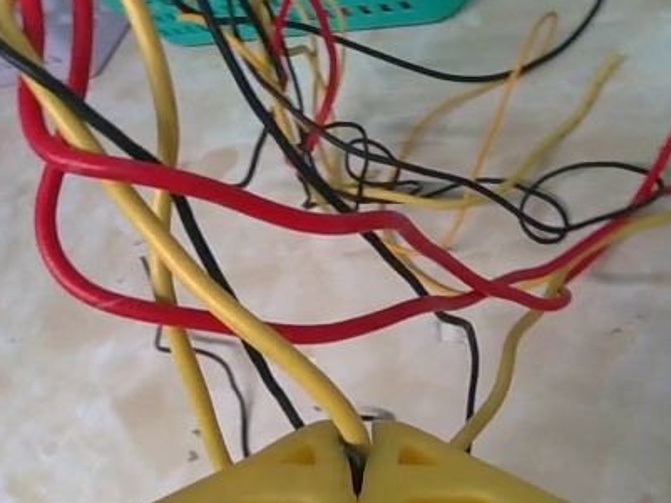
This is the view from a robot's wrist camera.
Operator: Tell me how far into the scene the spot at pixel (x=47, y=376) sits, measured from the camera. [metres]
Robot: 0.306 metres
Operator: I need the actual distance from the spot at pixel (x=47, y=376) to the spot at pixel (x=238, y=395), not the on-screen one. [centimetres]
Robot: 11.1 centimetres
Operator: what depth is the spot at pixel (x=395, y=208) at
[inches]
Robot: 10.0 inches
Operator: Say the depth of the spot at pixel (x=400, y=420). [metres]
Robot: 0.212 metres
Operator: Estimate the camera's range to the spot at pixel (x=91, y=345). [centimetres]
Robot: 30.2 centimetres
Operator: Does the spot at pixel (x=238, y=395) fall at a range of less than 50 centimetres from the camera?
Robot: Yes
